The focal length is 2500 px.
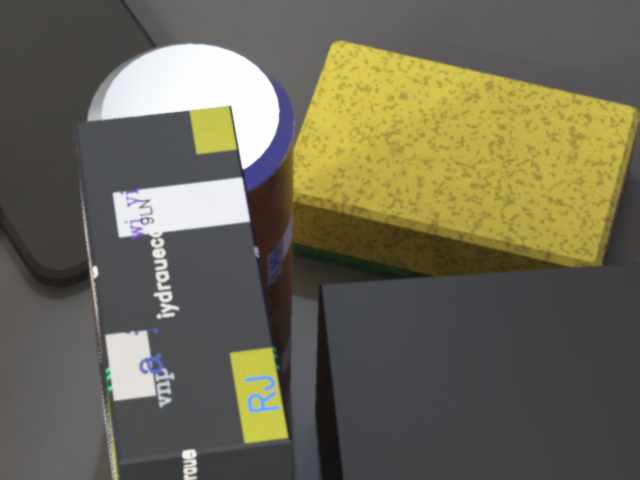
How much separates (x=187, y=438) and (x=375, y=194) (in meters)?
0.232

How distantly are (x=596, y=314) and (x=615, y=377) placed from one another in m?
0.021

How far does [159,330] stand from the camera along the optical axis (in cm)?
54.7

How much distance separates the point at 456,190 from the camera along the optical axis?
0.753 meters

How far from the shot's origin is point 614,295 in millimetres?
686

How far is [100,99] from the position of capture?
0.643 meters

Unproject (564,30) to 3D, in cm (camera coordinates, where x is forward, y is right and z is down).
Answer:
(83.1, 8.1, -7.0)

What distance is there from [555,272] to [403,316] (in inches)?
1.76

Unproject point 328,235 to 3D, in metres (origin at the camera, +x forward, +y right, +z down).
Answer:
(0.762, 0.003, -0.001)

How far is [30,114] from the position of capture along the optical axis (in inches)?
31.37

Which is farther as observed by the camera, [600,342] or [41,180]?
[41,180]

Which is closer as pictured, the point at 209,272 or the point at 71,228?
the point at 209,272

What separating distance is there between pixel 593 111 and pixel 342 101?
77 mm

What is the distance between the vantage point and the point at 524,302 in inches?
26.94

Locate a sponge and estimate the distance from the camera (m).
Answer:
(454, 170), 0.758 m

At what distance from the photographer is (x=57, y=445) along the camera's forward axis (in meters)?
0.737

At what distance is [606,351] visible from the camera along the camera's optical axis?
676 millimetres

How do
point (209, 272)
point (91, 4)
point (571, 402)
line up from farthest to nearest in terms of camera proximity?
point (91, 4), point (571, 402), point (209, 272)
